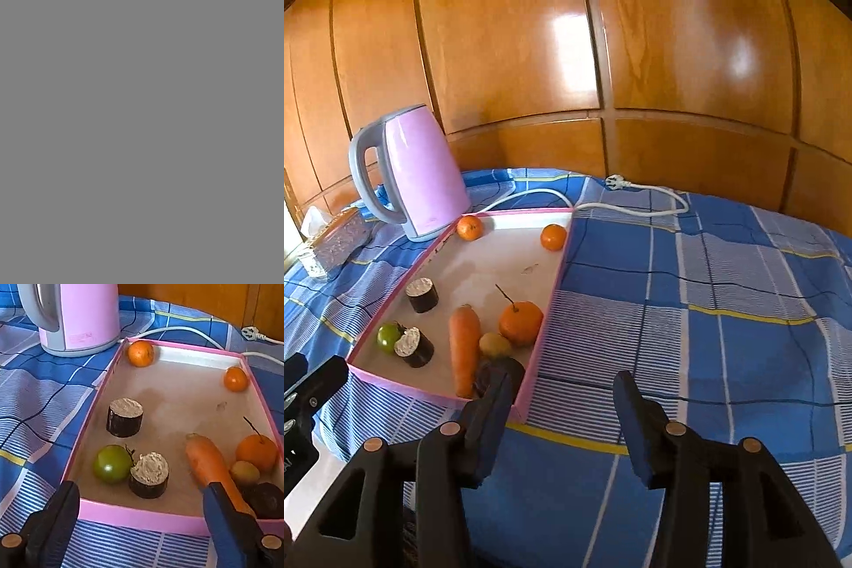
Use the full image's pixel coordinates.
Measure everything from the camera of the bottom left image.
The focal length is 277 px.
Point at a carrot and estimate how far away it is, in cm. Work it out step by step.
Pixel: (208, 465)
Opposite edges: (202, 486), (230, 471)
Span in the image = sqrt((230 - 202)**2 + (486 - 471)**2) = 32 px
Real span ~ 2.6 cm
Distance = focal length * real span / span in the image = 277 * 2.6 / 32 = 22.5 cm
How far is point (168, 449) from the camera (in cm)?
27.3
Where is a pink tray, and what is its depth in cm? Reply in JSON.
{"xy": [179, 521], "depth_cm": 18.2}
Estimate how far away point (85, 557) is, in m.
0.180
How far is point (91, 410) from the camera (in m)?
0.264
